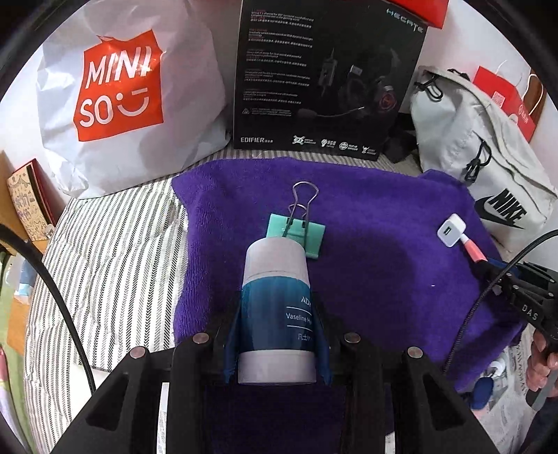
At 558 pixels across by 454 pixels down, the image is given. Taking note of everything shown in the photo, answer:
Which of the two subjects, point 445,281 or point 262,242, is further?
point 445,281

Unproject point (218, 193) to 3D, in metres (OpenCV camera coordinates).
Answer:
(-0.043, -0.037, 0.155)

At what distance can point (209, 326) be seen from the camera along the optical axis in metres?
0.08

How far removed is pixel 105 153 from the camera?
13.5 cm

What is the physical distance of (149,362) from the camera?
0.198 feet

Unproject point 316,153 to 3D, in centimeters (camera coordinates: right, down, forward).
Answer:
(5.5, -11.9, 26.5)

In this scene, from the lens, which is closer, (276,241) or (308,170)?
(276,241)

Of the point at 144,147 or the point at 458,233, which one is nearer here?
the point at 144,147

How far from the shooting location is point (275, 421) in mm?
92

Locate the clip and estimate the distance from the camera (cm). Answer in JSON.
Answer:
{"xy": [296, 232], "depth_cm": 15.5}

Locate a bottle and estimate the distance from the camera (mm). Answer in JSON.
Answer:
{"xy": [276, 300], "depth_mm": 90}

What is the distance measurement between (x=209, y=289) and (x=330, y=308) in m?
0.08

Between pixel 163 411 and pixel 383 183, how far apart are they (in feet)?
0.88

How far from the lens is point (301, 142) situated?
0.818 feet

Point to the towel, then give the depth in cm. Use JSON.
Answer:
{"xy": [384, 279], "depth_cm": 15.8}

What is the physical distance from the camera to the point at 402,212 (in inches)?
8.18

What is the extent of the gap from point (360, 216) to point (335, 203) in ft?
0.09

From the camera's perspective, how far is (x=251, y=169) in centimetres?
17.4

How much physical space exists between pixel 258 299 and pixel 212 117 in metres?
0.20

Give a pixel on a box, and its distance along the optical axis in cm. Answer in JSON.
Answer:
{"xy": [328, 77], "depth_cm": 17.7}

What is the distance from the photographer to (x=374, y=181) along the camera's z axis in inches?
7.70
